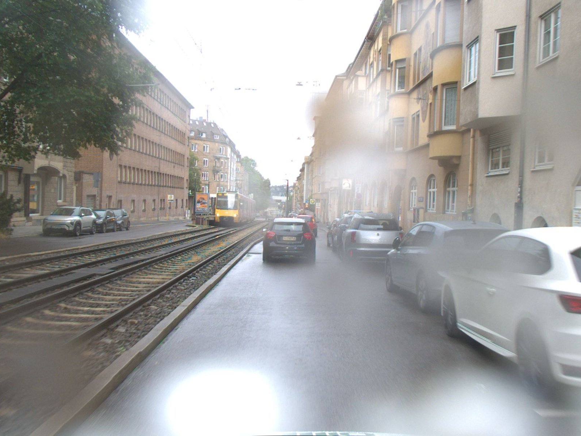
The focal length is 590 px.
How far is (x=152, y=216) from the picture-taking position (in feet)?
237

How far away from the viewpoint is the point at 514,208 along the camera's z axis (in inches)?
690

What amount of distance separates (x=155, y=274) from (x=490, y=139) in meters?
11.9

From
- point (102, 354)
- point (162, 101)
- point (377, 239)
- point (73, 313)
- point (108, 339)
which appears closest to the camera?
point (102, 354)

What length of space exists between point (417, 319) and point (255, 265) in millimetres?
9773

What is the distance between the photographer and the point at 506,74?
17133 millimetres

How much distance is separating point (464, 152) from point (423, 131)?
23.7ft

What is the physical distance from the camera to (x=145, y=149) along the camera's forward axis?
224 ft

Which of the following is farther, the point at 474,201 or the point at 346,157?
the point at 346,157

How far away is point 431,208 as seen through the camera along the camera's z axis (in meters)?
28.0

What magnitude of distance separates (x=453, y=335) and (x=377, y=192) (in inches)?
1485

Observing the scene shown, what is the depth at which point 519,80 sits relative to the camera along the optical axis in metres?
16.9

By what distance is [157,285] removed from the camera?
1291 centimetres

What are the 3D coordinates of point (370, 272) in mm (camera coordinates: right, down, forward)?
(2217, 1453, 16293)

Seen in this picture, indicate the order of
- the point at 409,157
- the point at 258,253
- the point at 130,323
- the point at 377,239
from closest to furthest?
the point at 130,323 < the point at 377,239 < the point at 258,253 < the point at 409,157

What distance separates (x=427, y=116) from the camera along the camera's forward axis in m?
28.6

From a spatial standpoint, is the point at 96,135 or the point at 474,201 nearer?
the point at 474,201

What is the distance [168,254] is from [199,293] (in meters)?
11.5

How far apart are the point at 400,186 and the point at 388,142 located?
3025 mm

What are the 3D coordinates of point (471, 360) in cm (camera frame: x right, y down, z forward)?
(198, 149, 642)

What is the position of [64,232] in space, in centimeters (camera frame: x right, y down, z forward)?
(-1230, 74, 3211)

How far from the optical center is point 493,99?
1744 centimetres

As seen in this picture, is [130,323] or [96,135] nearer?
[130,323]
